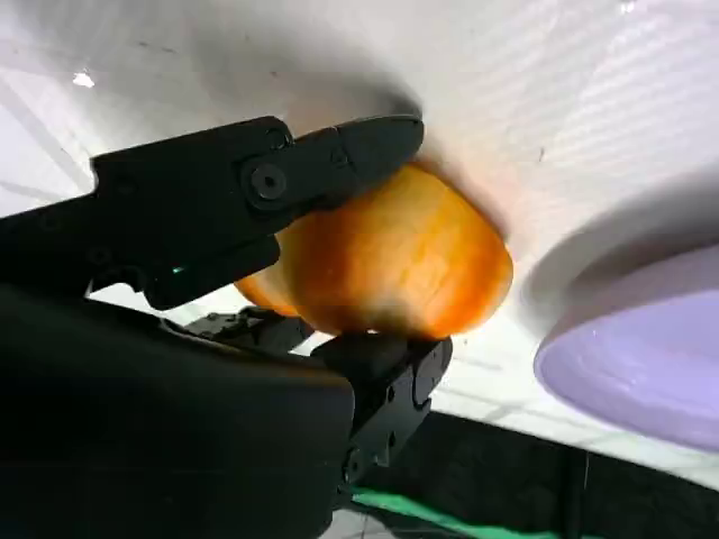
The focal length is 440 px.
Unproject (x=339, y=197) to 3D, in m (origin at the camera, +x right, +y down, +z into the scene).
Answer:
(-0.004, -0.016, 0.092)

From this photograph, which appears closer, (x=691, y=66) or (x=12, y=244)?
(x=12, y=244)

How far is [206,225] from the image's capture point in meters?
0.075

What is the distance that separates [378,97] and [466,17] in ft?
0.099

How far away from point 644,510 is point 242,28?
753mm

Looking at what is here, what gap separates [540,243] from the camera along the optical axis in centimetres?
14.8

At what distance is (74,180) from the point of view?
19.3 centimetres

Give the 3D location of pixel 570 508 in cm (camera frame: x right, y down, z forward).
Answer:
(28.7, 32.1, 59.5)

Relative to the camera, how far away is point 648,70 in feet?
0.288

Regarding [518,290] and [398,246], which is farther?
[518,290]

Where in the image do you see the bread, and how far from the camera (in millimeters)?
[388,263], 112 millimeters

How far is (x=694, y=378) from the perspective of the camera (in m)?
0.199

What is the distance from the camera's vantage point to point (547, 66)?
93 mm

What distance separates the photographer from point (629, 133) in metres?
0.102

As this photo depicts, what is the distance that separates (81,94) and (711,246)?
0.656 ft

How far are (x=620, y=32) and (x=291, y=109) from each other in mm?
80

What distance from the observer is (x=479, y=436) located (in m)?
0.650

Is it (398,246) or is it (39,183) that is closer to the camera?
(398,246)
